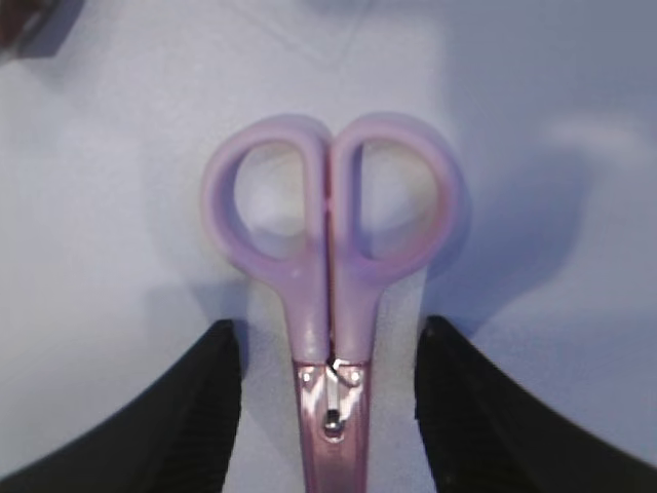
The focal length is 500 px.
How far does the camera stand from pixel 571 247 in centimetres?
11.0

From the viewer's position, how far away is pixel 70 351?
12.5cm

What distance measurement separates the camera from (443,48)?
98mm

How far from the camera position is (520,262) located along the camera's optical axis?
0.366ft

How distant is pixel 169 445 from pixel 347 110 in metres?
0.068

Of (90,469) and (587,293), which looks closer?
(90,469)

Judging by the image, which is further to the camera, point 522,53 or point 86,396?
point 86,396

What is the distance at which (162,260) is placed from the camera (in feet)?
0.380

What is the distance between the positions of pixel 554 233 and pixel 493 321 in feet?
0.080

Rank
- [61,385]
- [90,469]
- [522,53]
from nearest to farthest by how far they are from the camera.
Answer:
[90,469] → [522,53] → [61,385]

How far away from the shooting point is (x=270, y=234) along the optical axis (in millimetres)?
112

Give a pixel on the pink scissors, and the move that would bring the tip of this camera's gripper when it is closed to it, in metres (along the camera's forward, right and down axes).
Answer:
(331,298), offset (-0.009, 0.001, -0.010)

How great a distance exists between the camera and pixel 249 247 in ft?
0.370

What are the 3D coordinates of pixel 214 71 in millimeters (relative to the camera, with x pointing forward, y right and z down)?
(102, -23, -31)

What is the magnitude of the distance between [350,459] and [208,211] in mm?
69

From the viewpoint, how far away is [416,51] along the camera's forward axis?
99mm

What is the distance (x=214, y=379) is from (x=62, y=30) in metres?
0.074

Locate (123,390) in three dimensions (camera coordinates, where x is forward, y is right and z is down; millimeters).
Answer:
(128, -52, 41)
